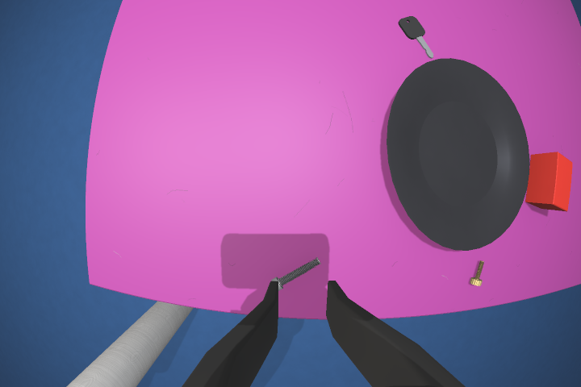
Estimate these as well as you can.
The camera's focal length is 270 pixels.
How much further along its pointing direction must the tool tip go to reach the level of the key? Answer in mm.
103 millimetres
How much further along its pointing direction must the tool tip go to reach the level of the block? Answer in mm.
68 millimetres
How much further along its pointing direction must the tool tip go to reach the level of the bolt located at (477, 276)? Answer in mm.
98 millimetres
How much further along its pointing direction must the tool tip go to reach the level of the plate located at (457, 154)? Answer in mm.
102 millimetres
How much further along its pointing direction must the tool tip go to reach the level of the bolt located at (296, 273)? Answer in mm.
95 millimetres
